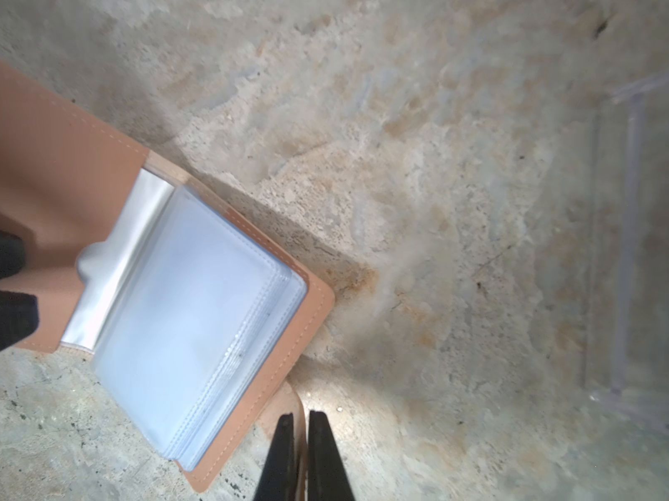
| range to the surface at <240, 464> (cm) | 12.8 |
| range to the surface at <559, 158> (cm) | 11.5 |
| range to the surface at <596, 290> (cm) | 11.5 |
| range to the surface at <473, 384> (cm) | 12.0 |
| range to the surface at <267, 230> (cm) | 12.3 |
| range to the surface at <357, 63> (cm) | 11.9 |
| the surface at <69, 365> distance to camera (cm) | 13.3 |
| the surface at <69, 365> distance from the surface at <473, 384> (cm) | 20.1 |
